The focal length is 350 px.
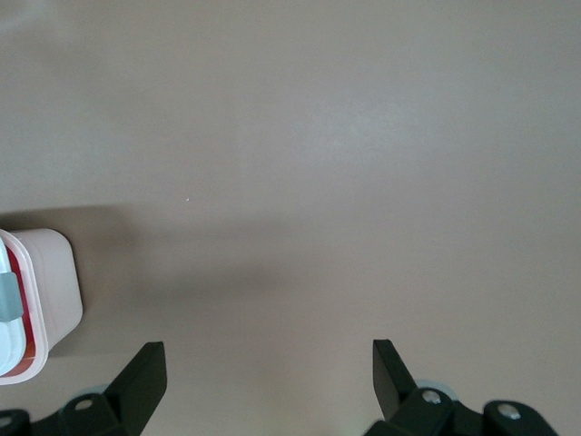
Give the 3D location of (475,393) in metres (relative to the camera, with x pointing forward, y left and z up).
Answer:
(0.646, -0.339, -0.324)

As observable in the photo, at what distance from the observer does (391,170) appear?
59.3 cm

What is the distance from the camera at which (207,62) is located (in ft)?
1.898

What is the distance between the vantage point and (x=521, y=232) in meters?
0.600

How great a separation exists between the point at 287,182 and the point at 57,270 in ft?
1.329

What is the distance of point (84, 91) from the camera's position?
0.593 meters

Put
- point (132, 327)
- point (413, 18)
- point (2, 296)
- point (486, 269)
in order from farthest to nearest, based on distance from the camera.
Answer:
point (132, 327) → point (486, 269) → point (413, 18) → point (2, 296)

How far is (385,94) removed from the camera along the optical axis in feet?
1.887

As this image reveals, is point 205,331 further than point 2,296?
Yes

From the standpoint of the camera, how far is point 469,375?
64.2 centimetres

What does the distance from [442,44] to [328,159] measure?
0.258 m

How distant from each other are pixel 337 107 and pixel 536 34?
1.090 ft

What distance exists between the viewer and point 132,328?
25.70 inches

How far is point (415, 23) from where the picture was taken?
0.557m

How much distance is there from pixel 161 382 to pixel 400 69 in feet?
1.872

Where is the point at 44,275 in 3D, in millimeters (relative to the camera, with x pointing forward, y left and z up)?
(536, 382, -87)

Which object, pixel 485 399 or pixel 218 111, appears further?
pixel 485 399
